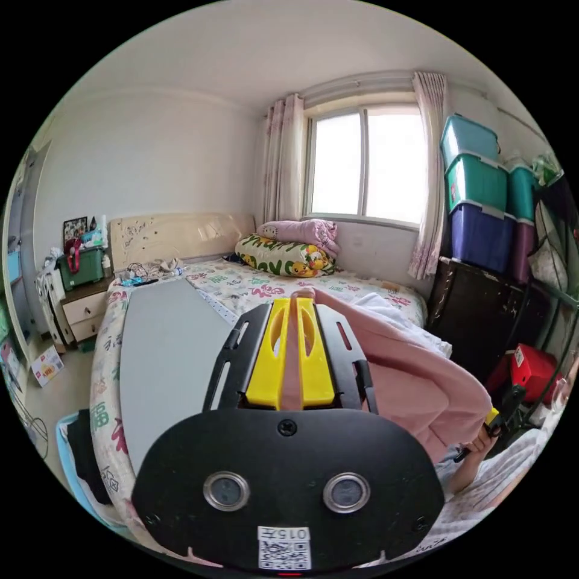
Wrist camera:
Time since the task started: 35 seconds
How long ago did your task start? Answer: 35 seconds ago
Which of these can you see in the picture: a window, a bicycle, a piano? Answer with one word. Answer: Window
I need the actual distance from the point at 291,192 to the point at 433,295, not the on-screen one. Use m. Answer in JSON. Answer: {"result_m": 2.59}
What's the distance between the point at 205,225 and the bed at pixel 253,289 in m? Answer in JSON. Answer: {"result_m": 2.12}
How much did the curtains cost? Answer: I can't tell the price of the curtains from a photo.
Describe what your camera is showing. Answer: A black and yellow gripper holds pink fabric over a bed with patterned bedding in a bedroom, with stacked storage bins to the right of a bright window.
